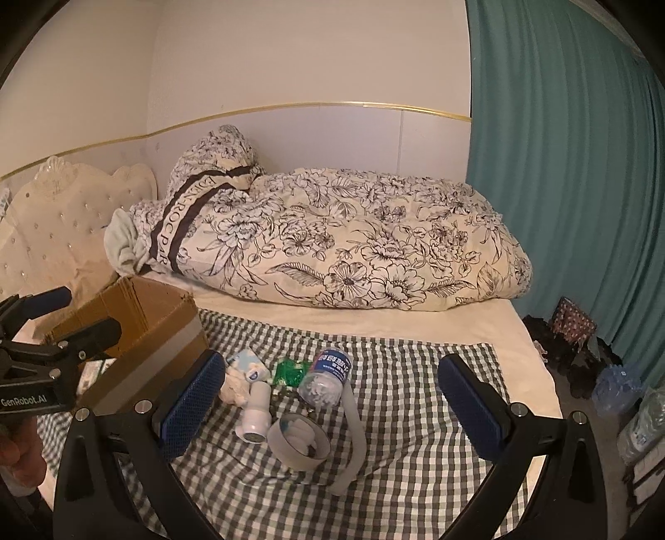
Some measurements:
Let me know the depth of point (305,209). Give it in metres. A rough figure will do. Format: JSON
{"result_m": 0.66}

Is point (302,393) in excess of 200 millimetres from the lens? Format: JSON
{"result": true}

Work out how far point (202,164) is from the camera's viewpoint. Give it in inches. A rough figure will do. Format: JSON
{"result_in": 31}

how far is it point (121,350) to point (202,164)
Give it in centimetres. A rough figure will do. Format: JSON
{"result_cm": 69}

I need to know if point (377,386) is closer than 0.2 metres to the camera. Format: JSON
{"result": false}

